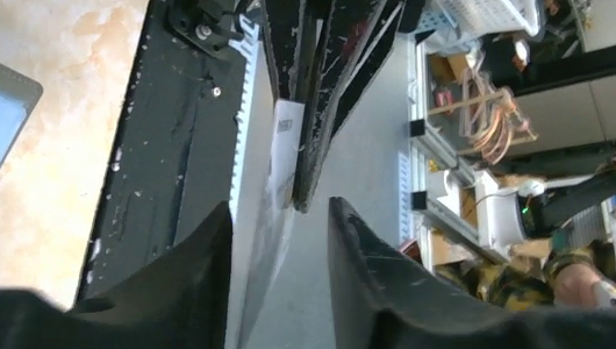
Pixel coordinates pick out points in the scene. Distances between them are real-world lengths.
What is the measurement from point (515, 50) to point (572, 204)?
142.96 inches

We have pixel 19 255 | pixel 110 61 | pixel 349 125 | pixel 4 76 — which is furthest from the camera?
pixel 349 125

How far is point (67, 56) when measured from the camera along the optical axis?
0.327 m

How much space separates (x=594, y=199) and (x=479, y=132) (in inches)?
79.31

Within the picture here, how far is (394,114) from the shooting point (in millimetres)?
783

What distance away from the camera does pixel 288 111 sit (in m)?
0.150

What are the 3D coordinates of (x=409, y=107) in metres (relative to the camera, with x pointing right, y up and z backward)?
(0.169, 0.113, -0.847)

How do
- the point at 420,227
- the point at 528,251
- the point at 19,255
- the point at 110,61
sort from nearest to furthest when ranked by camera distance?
the point at 19,255 < the point at 110,61 < the point at 420,227 < the point at 528,251

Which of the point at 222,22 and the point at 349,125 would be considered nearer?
the point at 222,22

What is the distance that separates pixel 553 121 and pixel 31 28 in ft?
16.013

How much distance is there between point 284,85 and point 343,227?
0.052 metres

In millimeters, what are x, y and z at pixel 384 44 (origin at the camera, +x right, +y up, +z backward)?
(28, 49, -188)

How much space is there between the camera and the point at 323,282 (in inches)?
3.43

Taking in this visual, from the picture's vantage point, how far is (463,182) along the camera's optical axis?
999 mm

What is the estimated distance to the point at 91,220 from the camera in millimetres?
326

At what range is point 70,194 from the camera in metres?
0.316

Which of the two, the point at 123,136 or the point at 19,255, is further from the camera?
the point at 123,136

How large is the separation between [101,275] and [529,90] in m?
4.678

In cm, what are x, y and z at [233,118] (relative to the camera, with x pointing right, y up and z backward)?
(-6.9, 5.2, -45.3)

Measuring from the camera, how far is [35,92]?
26.2 centimetres

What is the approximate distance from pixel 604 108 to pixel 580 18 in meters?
1.041

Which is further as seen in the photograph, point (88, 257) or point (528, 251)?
point (528, 251)

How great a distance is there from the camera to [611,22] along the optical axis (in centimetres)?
447.0
